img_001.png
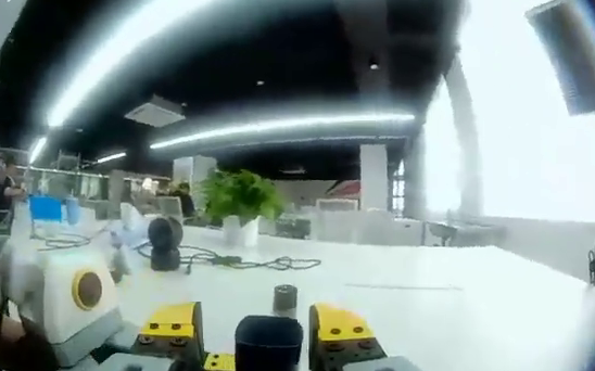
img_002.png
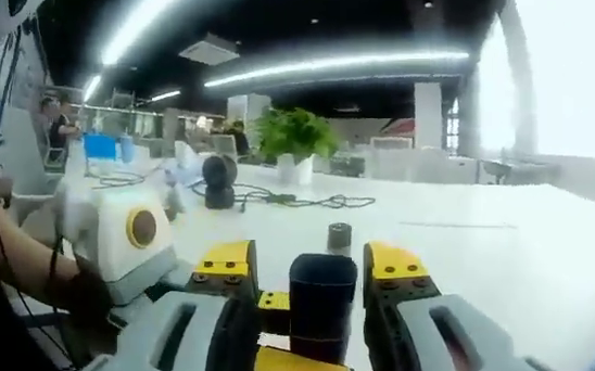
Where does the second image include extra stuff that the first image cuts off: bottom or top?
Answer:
bottom
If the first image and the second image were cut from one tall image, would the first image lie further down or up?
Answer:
up
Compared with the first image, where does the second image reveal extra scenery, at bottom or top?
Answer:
bottom
